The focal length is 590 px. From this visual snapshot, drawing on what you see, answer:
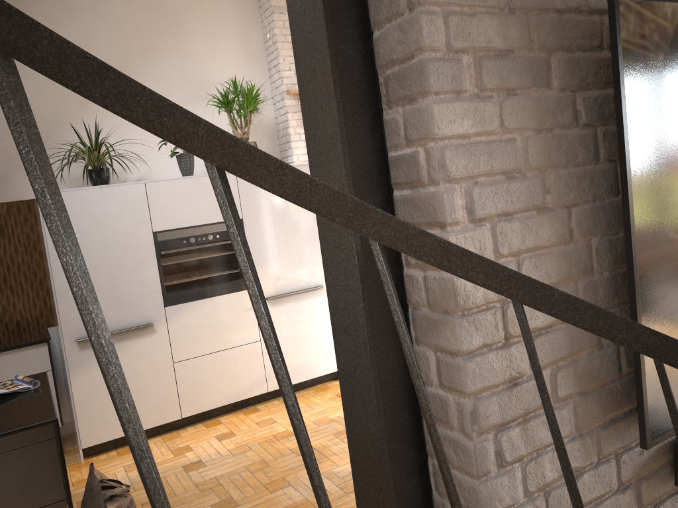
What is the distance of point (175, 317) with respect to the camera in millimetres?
4640

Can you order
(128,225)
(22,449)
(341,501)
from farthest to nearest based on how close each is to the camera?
(128,225)
(341,501)
(22,449)

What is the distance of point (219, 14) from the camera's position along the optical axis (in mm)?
5647

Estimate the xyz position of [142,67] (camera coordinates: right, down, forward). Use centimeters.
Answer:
(-178, -146, 529)

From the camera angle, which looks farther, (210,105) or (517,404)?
(210,105)

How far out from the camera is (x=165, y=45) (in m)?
5.39

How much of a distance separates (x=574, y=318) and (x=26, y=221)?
491 centimetres

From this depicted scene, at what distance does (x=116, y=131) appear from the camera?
518 centimetres

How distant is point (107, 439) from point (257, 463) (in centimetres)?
128

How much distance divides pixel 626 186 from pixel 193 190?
13.3ft

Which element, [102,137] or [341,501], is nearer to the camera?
[341,501]

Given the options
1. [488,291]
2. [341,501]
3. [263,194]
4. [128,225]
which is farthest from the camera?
[263,194]

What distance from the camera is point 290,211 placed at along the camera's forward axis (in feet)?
16.8

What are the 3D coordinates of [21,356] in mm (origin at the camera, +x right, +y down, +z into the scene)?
(-2315, 933, 4278)

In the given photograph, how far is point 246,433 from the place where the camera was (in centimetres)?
443

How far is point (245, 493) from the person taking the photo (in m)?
3.51

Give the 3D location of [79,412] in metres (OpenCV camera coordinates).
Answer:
(-1.90, 1.34, 4.30)

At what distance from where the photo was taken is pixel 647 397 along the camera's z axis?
1093mm

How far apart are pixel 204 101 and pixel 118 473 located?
3.29 metres

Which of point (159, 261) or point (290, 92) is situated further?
point (290, 92)

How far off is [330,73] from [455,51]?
8.2 inches

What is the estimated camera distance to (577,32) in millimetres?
1113

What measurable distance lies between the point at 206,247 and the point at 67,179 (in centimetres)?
137
